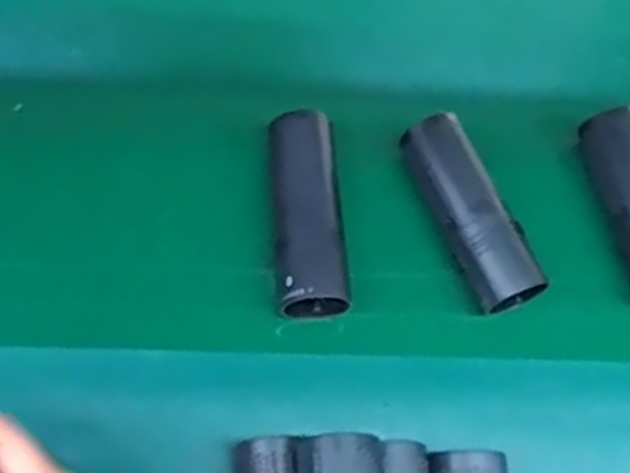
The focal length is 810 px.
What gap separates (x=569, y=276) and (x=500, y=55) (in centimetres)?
26.9

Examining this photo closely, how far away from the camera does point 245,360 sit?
619 millimetres

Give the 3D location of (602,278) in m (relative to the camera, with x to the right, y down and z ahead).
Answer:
(0.243, 0.035, 0.700)

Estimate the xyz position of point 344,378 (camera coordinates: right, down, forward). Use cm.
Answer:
(2.2, 10.7, 63.1)

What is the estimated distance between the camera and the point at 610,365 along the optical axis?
664 millimetres

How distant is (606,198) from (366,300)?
0.217 metres

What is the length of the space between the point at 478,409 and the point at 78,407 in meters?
0.300

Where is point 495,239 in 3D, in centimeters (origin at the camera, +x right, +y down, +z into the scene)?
(13.7, 0.1, 62.5)

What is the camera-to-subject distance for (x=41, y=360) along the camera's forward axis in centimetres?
59.3

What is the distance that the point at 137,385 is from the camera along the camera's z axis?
0.594m

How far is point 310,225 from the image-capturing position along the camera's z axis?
62.8 centimetres

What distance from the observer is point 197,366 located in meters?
0.611

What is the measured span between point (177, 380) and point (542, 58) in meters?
0.516

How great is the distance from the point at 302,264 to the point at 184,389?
0.415 feet

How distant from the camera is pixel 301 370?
62.4 centimetres

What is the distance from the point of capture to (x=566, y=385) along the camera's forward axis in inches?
25.81

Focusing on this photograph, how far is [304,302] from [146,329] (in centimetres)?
19.2

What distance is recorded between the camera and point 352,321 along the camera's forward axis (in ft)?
2.136
